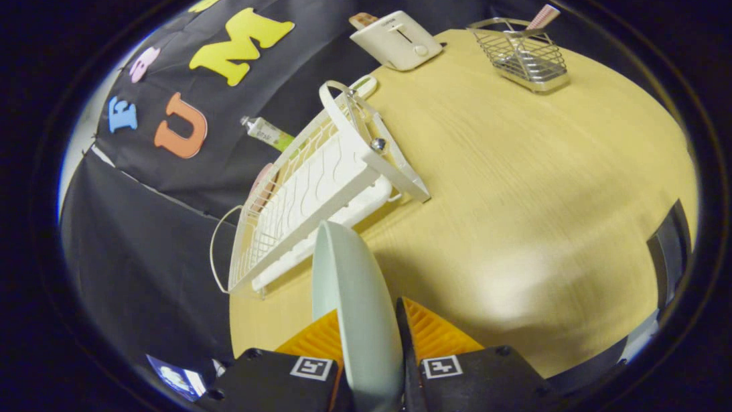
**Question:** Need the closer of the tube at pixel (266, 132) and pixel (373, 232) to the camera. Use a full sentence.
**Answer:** In the depth comparison of the tube at pixel (266, 132) and pixel (373, 232), the closer one is pixel (373, 232).

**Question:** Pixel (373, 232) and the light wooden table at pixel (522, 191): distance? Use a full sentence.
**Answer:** The light wooden table at pixel (522, 191) lies at a distance from pixel (373, 232) of about 149 mm.

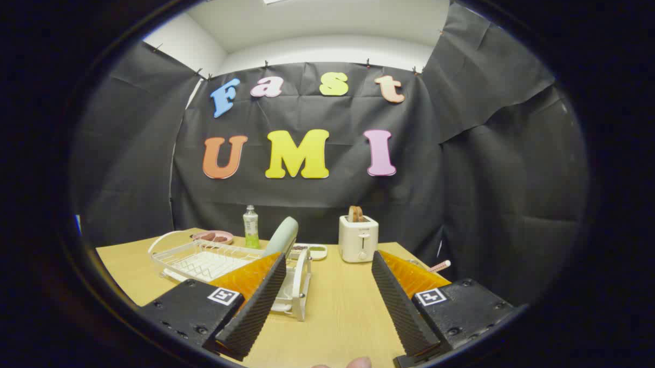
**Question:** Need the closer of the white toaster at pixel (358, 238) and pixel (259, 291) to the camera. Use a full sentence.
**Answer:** In the depth comparison of the white toaster at pixel (358, 238) and pixel (259, 291), the closer one is pixel (259, 291).

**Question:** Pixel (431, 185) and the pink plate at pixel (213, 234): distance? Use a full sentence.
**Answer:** The pink plate at pixel (213, 234) lies at a distance from pixel (431, 185) of about 1198 mm.

